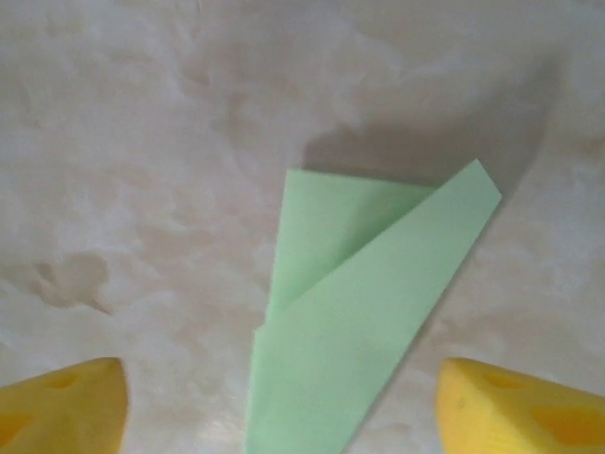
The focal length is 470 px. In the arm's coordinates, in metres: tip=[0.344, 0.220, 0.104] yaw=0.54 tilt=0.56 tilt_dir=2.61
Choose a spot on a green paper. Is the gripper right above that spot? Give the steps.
Green paper: at (369, 248)
Spot straight below the gripper: (346, 304)
Gap right in the image ~ 0.008 m
Gap up in the image ~ 0.022 m
Image right, in the arm's axes = (cos(yaw), sin(yaw)) = (cos(0.54), sin(0.54)) = (0.858, 0.514)
Image up, in the arm's axes = (-sin(yaw), cos(yaw)) = (-0.514, 0.858)
Move = gap right * image right + gap up * image up = 0.008 * (0.858, 0.514) + 0.022 * (-0.514, 0.858) = (-0.004, 0.023) m
Goal = tip + move = (0.344, 0.220) + (-0.004, 0.023) = (0.340, 0.243) m
Length of the move = sqrt((-0.004)**2 + 0.023**2) = 0.023 m
Lined up (within 0.02 m)? 0.023 >= 0.02, so no
